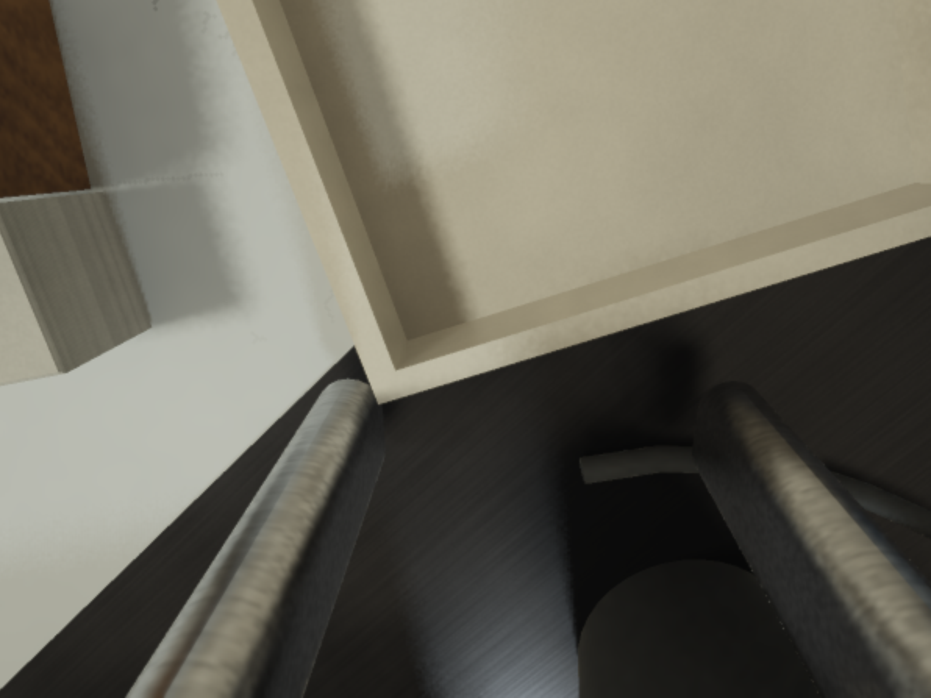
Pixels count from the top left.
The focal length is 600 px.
gripper lateral delta to the block @ [58, 286]	9 cm to the left
Up or down in image to aim the fingers at the block @ [58, 286]	up
the point at [584, 155] from gripper fingertips	6 cm
TCP correction for the point at [191, 292]	8 cm to the left, 3 cm up
the point at [11, 455] side relative to gripper (left/right)	left
